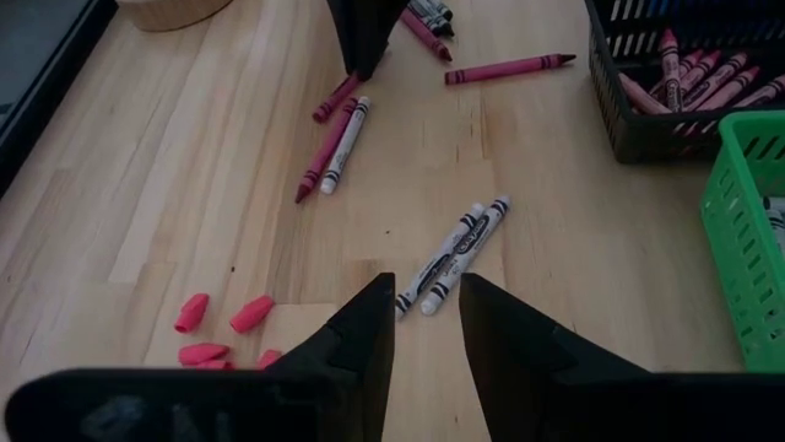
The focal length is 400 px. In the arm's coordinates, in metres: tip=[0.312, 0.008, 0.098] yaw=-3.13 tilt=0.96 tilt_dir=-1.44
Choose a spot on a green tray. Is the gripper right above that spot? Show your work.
Green tray: at (748, 173)
Where the gripper would land: (454, 380)
Gap right in the image ~ 0.127 m
Gap up in the image ~ 0.060 m
Image right, in the arm's axes = (cos(yaw), sin(yaw)) = (cos(-3.13), sin(-3.13)) = (-1.000, -0.012)
Image up, in the arm's axes = (-sin(yaw), cos(yaw)) = (0.012, -1.000)
Move = gap right * image right + gap up * image up = 0.127 * (-1.000, -0.012) + 0.060 * (0.012, -1.000) = (-0.126, -0.062) m
Goal = tip + move = (0.312, 0.008) + (-0.126, -0.062) = (0.186, -0.054) m
Length of the move = sqrt((-0.126)**2 + (-0.062)**2) = 0.140 m
Lined up (within 0.02 m)? 0.140 >= 0.02, so no
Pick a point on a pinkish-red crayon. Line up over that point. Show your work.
Pinkish-red crayon: at (325, 152)
Where the gripper would land: (454, 380)
Gap right in the image ~ -0.074 m
Gap up in the image ~ 0.150 m
Image right, in the arm's axes = (cos(yaw), sin(yaw)) = (cos(-3.13), sin(-3.13)) = (-1.000, -0.012)
Image up, in the arm's axes = (-sin(yaw), cos(yaw)) = (0.012, -1.000)
Move = gap right * image right + gap up * image up = -0.074 * (-1.000, -0.012) + 0.150 * (0.012, -1.000) = (0.076, -0.149) m
Goal = tip + move = (0.312, 0.008) + (0.076, -0.149) = (0.388, -0.141) m
Length of the move = sqrt(0.076**2 + (-0.149)**2) = 0.167 m
Lined up before moving (within 0.02 m)? 0.167 >= 0.02, so no
